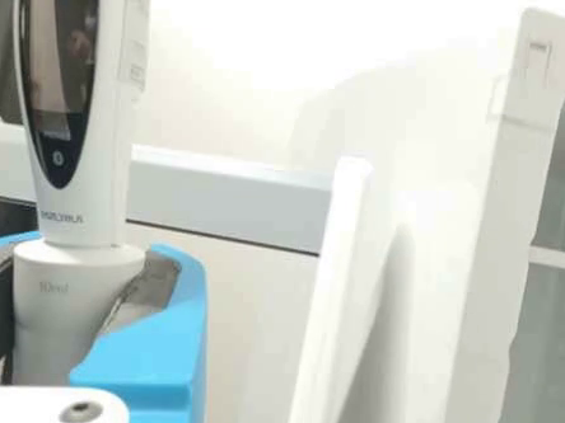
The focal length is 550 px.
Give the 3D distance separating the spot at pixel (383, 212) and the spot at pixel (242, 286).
30.6 inches
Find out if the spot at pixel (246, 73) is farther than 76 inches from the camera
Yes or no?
No
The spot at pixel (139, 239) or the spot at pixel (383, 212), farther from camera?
The spot at pixel (139, 239)
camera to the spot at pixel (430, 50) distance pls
14.0 inches
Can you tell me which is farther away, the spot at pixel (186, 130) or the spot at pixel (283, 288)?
The spot at pixel (186, 130)
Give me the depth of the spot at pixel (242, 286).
44.4 inches
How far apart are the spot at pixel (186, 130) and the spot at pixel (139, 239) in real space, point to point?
9.7 inches
